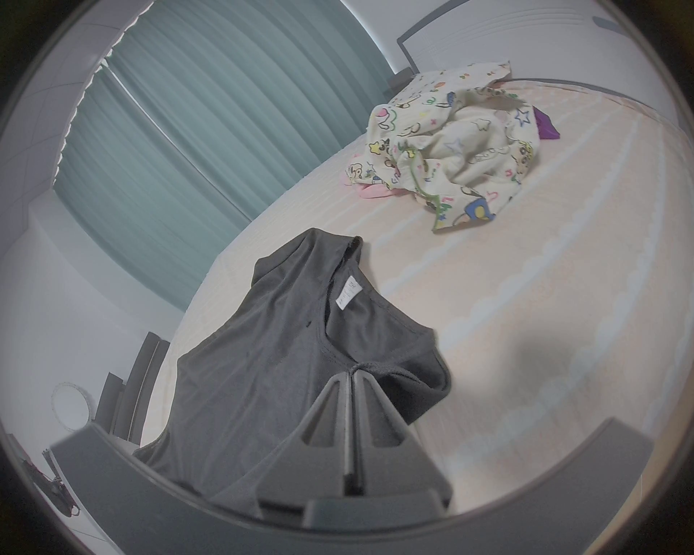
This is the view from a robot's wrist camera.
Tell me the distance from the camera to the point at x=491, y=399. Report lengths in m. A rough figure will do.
0.09
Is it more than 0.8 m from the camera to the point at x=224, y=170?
yep
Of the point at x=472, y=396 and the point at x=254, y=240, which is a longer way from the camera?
point at x=254, y=240
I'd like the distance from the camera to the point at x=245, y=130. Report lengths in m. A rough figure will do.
1.07
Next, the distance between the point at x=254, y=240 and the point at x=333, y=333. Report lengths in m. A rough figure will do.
0.69
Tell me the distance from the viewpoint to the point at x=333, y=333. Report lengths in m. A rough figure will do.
0.18
